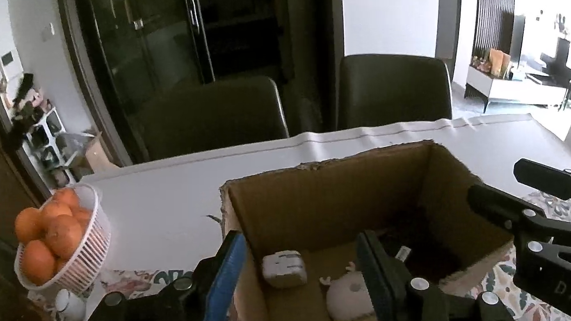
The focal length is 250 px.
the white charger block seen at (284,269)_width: 0.047 metres
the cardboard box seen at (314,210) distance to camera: 0.271 metres
